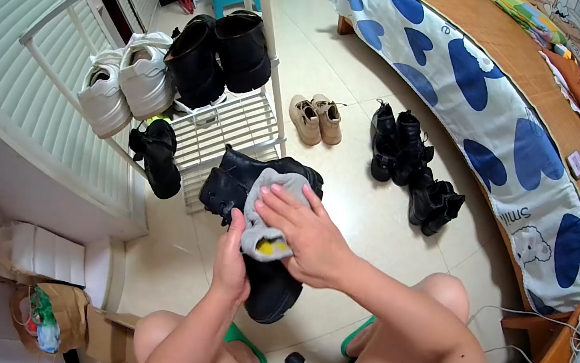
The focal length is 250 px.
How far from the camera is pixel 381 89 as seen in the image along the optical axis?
3.373 ft

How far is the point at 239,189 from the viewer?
1.120 ft

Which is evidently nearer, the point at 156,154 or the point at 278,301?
the point at 278,301

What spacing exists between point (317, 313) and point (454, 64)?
0.963 meters

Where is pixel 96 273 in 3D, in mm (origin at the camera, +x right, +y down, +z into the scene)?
(-673, 319, 619)

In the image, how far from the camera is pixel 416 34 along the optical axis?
75.4 cm

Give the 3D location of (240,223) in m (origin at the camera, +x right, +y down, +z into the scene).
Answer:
(-0.063, 0.053, 0.307)

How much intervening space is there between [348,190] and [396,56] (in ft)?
2.079

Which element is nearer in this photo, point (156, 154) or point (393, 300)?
point (393, 300)

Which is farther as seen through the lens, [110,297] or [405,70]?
[405,70]

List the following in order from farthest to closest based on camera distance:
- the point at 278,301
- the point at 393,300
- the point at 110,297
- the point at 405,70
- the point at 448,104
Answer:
the point at 405,70 → the point at 448,104 → the point at 110,297 → the point at 278,301 → the point at 393,300

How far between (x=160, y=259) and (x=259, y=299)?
1.981 feet

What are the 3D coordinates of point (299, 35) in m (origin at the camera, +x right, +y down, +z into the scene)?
(0.063, -0.907, 1.346)

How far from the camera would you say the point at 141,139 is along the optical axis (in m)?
0.456

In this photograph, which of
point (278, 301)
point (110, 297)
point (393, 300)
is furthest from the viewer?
point (110, 297)

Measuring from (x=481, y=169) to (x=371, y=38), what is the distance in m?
0.763

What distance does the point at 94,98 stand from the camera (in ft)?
0.917

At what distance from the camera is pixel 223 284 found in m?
0.277

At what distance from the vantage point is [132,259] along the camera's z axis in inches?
29.07

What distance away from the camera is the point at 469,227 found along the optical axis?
75.5 centimetres

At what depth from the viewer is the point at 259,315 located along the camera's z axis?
0.326m

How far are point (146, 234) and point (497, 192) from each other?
1252mm

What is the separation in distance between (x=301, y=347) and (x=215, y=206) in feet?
2.035
